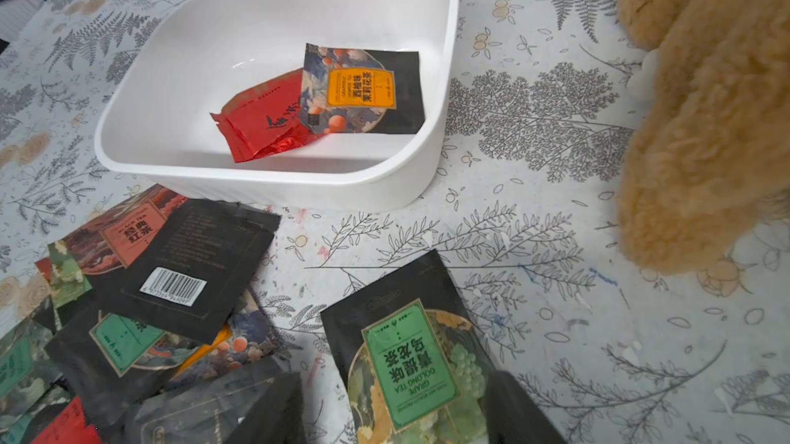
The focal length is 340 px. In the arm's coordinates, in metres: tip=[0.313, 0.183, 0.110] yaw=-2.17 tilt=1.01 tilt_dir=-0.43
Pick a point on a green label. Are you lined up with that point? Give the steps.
Green label: at (413, 372)
Spot straight below the gripper: (441, 399)
Offset right in the image ≈ -0.013 m
Offset up in the image ≈ 0.013 m
Image right, in the arm's axes = (cos(yaw), sin(yaw)) = (cos(-2.17), sin(-2.17)) = (-0.564, -0.826)
Image up, in the arm's axes = (-sin(yaw), cos(yaw)) = (0.826, -0.564)
Move = offset right × image right + offset up × image up = -0.013 × (-0.564, -0.826) + 0.013 × (0.826, -0.564) = (0.018, 0.003) m
Target = tip + move = (0.313, 0.183) + (0.018, 0.003) = (0.331, 0.186) m
Length of the move = √(0.018² + 0.003²) = 0.018 m
Lined up (within 0.02 m)? 0.018 < 0.02, so yes
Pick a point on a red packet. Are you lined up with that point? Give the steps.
Red packet: at (260, 126)
Spot straight below the gripper: (441, 399)
Offset right in the image ≈ -0.121 m
Offset up in the image ≈ 0.165 m
Image right, in the arm's axes = (cos(yaw), sin(yaw)) = (cos(-2.17), sin(-2.17)) = (-0.564, -0.826)
Image up, in the arm's axes = (-sin(yaw), cos(yaw)) = (0.826, -0.564)
Move = offset right × image right + offset up × image up = -0.121 × (-0.564, -0.826) + 0.165 × (0.826, -0.564) = (0.205, 0.007) m
Target = tip + move = (0.313, 0.183) + (0.205, 0.007) = (0.518, 0.190) m
Length of the move = √(0.205² + 0.007²) = 0.205 m
Lined up (within 0.02 m)? 0.205 ≥ 0.02, so no
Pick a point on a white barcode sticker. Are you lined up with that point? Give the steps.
White barcode sticker: at (169, 285)
Spot straight below the gripper: (441, 399)
Offset right in the image ≈ -0.161 m
Offset up in the image ≈ 0.056 m
Image right, in the arm's axes = (cos(yaw), sin(yaw)) = (cos(-2.17), sin(-2.17)) = (-0.564, -0.826)
Image up, in the arm's axes = (-sin(yaw), cos(yaw)) = (0.826, -0.564)
Move = offset right × image right + offset up × image up = -0.161 × (-0.564, -0.826) + 0.056 × (0.826, -0.564) = (0.137, 0.101) m
Target = tip + move = (0.313, 0.183) + (0.137, 0.101) = (0.450, 0.284) m
Length of the move = √(0.137² + 0.101²) = 0.170 m
Lined up (within 0.02 m)? 0.170 ≥ 0.02, so no
